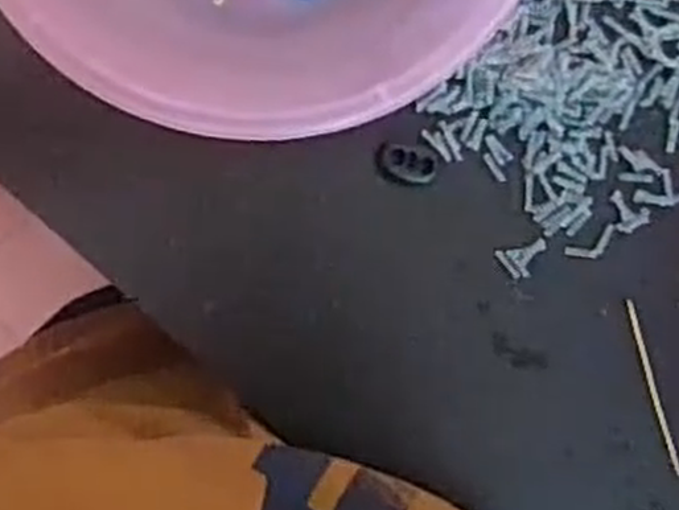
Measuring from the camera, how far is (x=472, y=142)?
36.9 cm

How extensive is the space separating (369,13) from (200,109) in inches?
2.79

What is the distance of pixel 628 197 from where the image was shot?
375 millimetres

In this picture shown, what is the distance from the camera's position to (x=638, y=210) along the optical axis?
37.5 centimetres

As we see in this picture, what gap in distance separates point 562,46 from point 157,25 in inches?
5.51

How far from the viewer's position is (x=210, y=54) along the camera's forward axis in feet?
1.130

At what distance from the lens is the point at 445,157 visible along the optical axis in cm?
36.9

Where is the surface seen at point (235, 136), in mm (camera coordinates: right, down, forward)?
(-33, -37, 333)

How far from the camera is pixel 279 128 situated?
0.335 meters

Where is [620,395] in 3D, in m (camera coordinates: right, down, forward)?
(0.100, 0.050, 0.381)

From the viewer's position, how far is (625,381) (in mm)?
380

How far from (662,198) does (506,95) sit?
0.067 metres

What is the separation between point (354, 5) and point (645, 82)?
0.350ft

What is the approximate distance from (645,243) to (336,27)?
0.133 meters

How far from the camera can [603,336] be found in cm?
38.0

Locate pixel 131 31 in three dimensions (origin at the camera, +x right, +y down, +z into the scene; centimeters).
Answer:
(-6.7, -7.2, 33.9)

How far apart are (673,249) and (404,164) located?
101mm

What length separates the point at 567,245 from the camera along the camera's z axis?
1.224 feet
